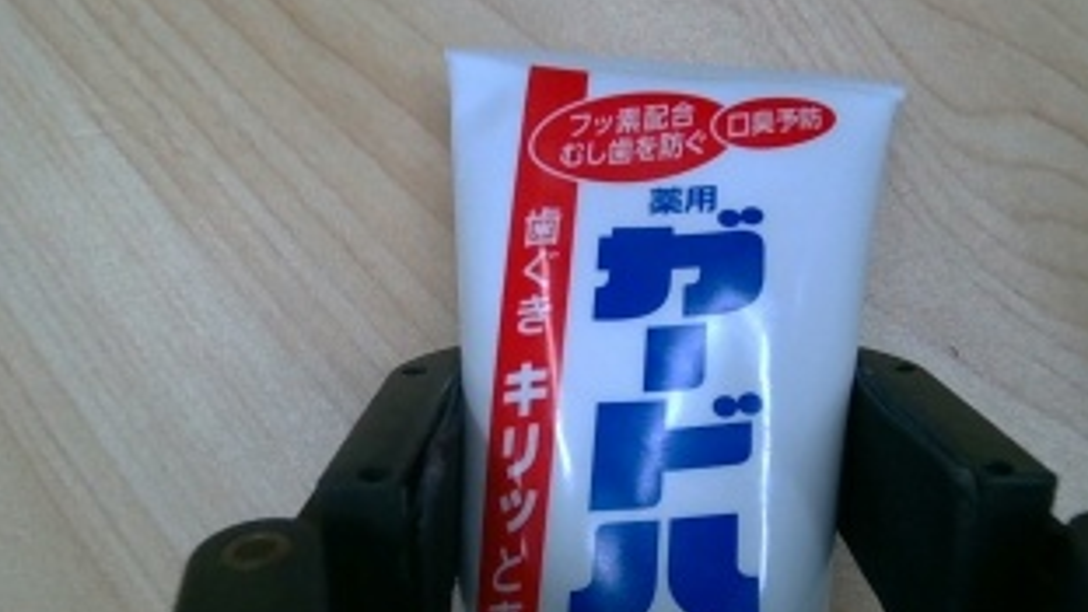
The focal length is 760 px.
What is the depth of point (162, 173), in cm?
11.2
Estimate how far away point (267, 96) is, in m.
0.113
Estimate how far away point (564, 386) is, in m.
0.076
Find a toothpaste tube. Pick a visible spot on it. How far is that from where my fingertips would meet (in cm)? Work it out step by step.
Where the fingertips would meet: at (650, 393), depth ≈ 11.2 cm
Toothpaste tube: at (669, 183), depth ≈ 7.8 cm
Ahead = object depth − fingertip depth = 7.8 − 11.2 = -3.4 cm
Right of the fingertips ≈ -0.1 cm
Down from the fingertips ≈ -2.4 cm
Distance = √(ahead² + right² + down²) = √((-3.4)² + (-0.1)² + (-2.4)²) = 4.2 cm
